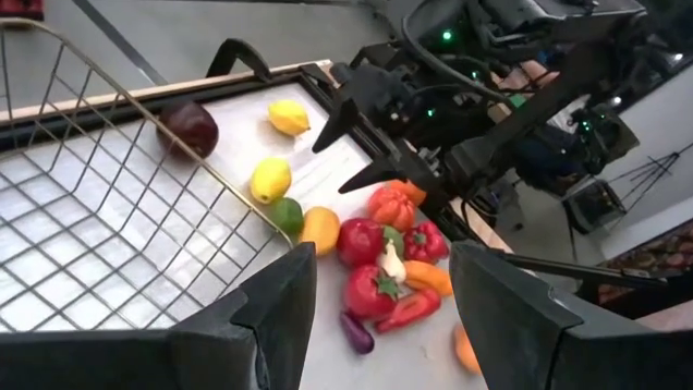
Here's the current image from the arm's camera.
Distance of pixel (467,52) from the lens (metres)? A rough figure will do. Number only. 0.33
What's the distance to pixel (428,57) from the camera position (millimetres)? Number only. 323
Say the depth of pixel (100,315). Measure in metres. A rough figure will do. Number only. 0.30
